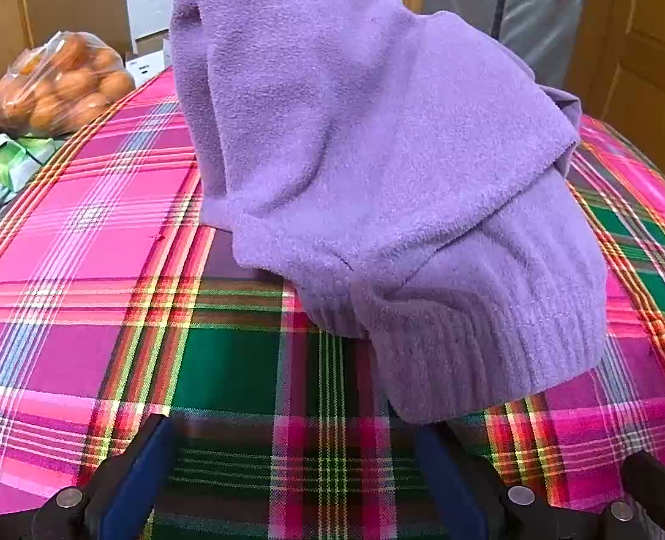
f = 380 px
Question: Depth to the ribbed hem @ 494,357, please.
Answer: About 9.8 cm

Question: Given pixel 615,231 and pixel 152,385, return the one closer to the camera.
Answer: Pixel 152,385

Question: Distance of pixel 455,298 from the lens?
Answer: About 10.4 cm

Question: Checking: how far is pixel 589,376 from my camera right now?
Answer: About 14.1 cm

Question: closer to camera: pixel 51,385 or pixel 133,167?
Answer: Pixel 51,385

